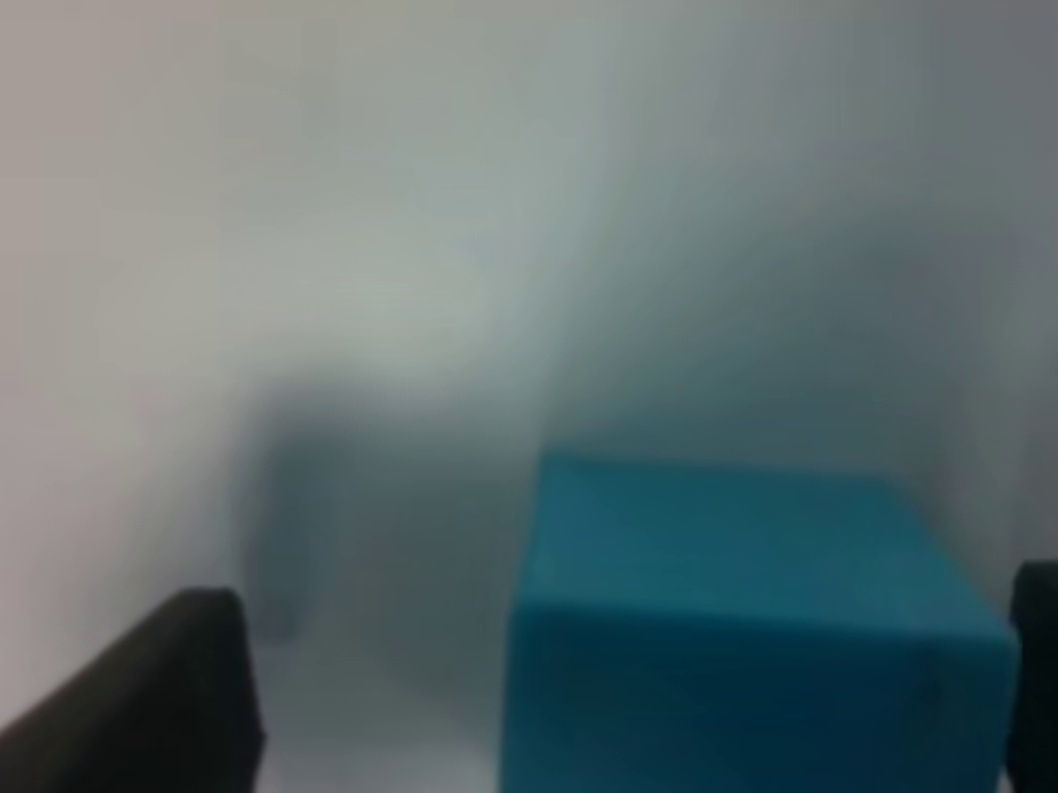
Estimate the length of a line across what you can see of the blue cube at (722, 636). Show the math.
True size ≈ 3.6 cm
Edge pixels: (512, 622), (1014, 656)
Apparent size = √((1014 - 512)² + (656 - 622)²) = 503 px
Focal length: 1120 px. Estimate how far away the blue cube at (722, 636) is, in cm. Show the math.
Distance = focal length × true size / apparent size = 1120 × 3.6 / 503 = 8.0 cm
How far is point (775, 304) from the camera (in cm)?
12.1
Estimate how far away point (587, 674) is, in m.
0.08
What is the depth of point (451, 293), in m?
0.12
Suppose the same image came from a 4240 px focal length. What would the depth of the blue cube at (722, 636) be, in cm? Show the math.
Distance = focal length × true size / apparent size = 4240 × 3.6 / 503 = 30.3 cm
